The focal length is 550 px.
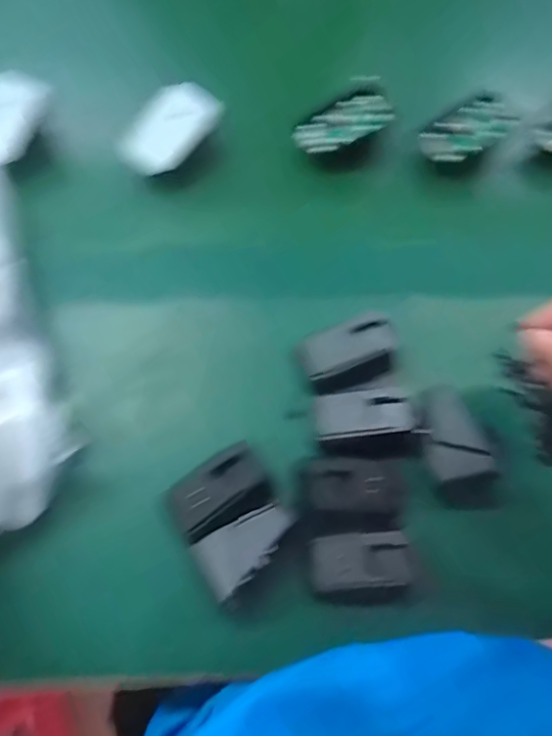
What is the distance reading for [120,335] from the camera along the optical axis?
0.396 m

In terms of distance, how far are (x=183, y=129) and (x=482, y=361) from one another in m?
0.302

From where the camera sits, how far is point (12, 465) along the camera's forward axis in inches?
12.83

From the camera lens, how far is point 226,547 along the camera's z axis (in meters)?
0.322

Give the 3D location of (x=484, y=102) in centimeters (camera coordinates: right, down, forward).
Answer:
(17.0, -21.7, 45.2)

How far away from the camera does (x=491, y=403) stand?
400 millimetres

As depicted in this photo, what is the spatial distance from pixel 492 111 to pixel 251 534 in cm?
38.1

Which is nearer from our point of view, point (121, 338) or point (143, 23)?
point (121, 338)

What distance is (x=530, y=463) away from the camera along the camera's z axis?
387 millimetres

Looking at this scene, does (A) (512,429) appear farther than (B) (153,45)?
No

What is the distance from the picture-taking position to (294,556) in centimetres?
35.1

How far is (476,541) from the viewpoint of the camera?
0.375m

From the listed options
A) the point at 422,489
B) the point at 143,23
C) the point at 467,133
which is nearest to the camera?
the point at 422,489

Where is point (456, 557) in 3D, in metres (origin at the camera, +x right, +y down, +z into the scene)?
(0.121, 0.127, 0.372)

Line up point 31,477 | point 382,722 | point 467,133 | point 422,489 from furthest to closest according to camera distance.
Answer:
point 467,133
point 422,489
point 31,477
point 382,722

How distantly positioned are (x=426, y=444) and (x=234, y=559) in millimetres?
140

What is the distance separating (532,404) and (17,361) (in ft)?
1.144

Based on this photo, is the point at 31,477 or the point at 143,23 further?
the point at 143,23

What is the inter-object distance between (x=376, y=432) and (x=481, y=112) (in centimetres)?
28.5

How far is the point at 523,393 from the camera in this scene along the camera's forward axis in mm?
396

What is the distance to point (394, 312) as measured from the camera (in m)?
0.480

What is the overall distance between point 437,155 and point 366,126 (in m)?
0.064

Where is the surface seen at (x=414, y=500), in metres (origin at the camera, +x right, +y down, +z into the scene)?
(0.095, 0.091, 0.380)
